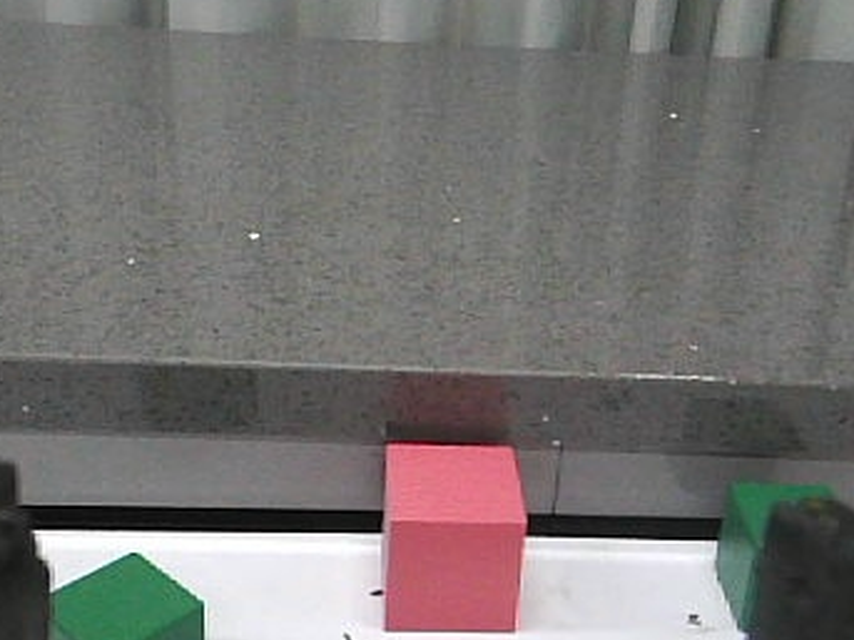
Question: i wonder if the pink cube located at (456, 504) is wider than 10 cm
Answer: No

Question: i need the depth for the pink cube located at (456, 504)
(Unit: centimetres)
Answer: 53.1 cm

